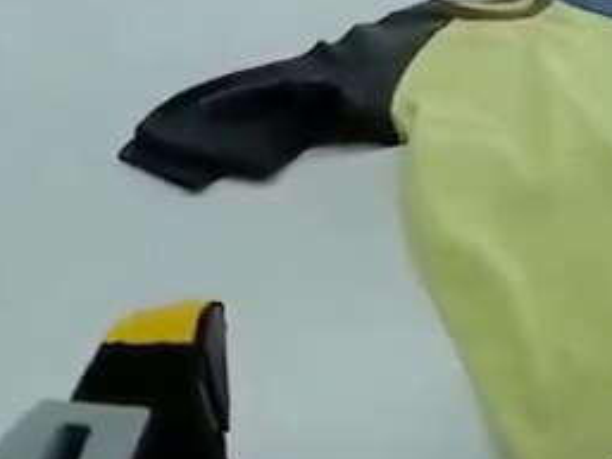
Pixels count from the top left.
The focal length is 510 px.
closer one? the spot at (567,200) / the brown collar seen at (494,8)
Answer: The spot at (567,200).
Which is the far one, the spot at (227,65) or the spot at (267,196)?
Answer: The spot at (227,65).
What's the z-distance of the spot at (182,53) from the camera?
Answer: 45.2 centimetres.
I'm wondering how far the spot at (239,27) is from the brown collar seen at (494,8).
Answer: 25.4 centimetres.
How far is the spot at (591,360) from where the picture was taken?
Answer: 19.2 centimetres.
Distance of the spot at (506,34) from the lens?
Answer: 38.5 centimetres.
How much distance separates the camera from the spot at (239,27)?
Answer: 47.2 centimetres.
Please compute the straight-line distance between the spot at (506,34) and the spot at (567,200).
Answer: 20.6 centimetres.
